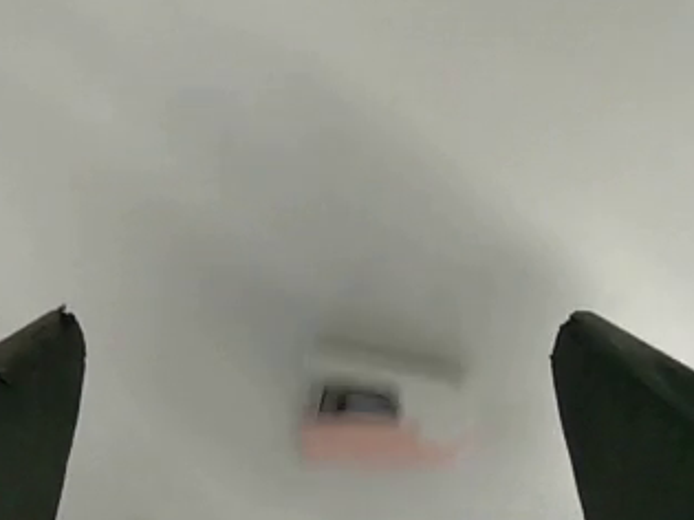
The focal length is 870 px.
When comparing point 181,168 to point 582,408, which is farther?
point 181,168

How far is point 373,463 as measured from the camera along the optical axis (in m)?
0.34

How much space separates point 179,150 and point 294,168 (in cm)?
5.0

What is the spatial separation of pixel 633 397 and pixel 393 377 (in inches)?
8.20

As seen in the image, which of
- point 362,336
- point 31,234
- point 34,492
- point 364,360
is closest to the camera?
point 34,492

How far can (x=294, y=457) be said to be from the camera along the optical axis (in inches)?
13.69

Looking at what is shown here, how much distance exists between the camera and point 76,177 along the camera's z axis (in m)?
0.37

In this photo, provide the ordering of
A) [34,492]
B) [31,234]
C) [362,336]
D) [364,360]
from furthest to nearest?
[31,234] > [362,336] > [364,360] > [34,492]

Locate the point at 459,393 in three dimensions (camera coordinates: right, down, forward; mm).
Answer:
(40, 47, 314)

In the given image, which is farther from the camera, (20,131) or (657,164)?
(20,131)

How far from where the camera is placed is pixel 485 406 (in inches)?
13.22

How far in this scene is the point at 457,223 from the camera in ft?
1.12

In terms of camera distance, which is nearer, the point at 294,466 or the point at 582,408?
the point at 582,408

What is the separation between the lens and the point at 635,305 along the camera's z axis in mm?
328

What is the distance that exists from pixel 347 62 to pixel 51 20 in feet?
0.45

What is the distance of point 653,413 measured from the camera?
0.349 ft

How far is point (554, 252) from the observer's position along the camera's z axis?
334mm

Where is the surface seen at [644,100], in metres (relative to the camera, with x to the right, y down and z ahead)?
(0.114, -0.062, 0.331)

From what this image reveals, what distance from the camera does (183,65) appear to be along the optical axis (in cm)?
36.4

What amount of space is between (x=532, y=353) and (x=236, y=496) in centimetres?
12.9

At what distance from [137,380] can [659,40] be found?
0.25 metres

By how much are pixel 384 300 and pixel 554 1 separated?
0.14 meters

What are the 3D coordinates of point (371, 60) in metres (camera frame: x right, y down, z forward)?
(0.010, -0.082, 0.350)
